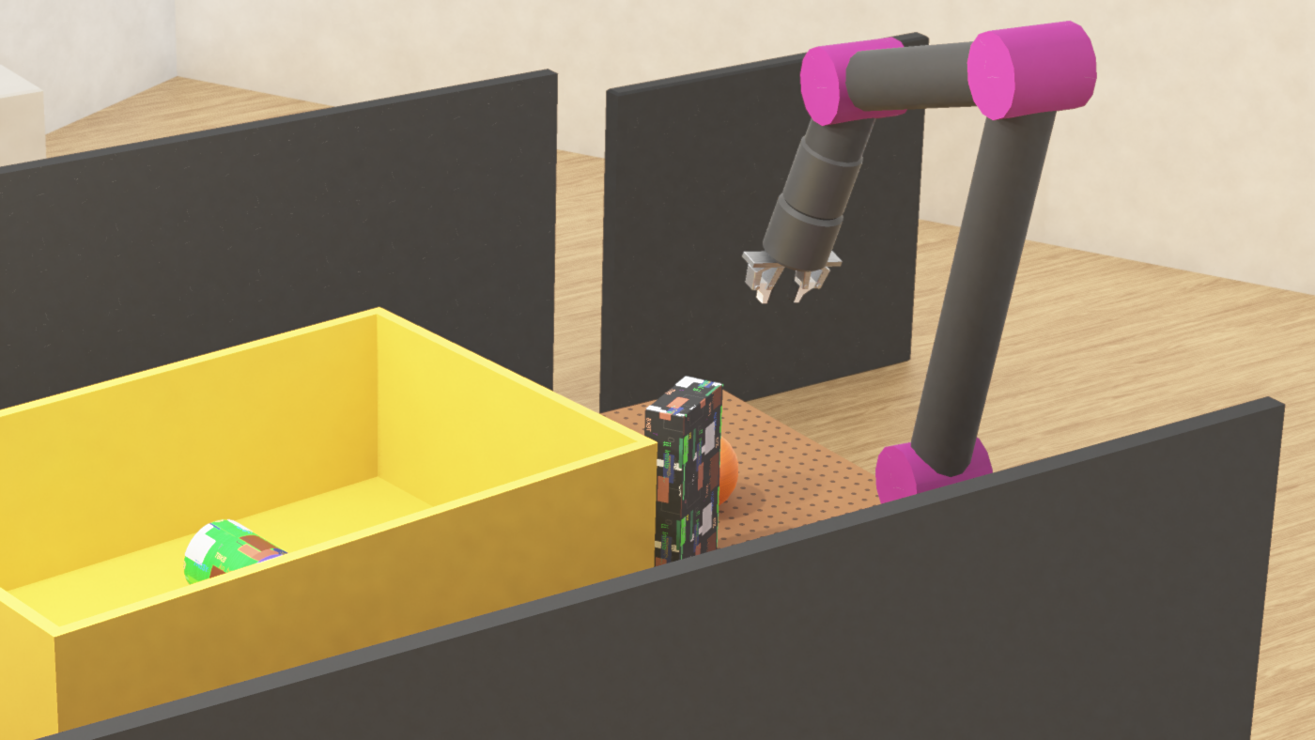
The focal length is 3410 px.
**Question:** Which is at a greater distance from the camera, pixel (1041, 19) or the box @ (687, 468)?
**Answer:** pixel (1041, 19)

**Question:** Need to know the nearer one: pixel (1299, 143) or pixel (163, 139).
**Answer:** pixel (163, 139)

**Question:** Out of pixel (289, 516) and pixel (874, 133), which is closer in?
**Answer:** pixel (289, 516)

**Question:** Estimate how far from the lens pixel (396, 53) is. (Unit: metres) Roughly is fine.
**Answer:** ~6.9 m

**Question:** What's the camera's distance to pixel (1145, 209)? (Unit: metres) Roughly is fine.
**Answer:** ~6.3 m

